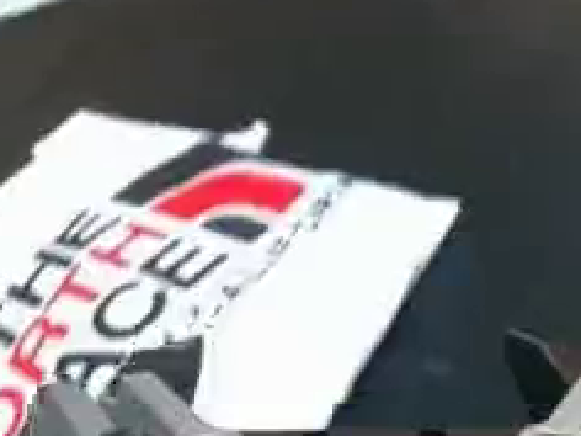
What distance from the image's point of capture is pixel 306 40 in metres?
0.501

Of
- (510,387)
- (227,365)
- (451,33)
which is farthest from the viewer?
(451,33)

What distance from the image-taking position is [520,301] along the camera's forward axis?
26.8cm

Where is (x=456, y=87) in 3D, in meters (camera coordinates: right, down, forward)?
(0.080, -0.063, 0.380)

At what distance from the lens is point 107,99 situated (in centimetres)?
59.1

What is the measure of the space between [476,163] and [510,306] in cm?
8.4

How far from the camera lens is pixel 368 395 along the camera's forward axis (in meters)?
0.273

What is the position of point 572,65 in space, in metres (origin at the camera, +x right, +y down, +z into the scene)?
(0.126, -0.068, 0.349)

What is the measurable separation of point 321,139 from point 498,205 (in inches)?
4.88

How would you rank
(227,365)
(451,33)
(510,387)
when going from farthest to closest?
(451,33) → (227,365) → (510,387)

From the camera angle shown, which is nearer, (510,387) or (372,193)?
(510,387)

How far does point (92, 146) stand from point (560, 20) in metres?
0.309

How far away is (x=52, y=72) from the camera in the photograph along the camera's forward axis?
2.281 ft

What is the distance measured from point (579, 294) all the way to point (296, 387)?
4.02 inches

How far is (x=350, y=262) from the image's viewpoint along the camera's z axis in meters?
0.322

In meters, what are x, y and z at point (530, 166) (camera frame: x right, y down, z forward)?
(0.095, -0.021, 0.316)

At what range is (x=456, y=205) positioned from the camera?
318 mm

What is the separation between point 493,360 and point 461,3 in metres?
0.247

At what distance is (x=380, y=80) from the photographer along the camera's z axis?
16.63 inches

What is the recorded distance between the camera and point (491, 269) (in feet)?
0.934

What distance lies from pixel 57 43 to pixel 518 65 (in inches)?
20.48

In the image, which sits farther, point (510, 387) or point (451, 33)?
point (451, 33)
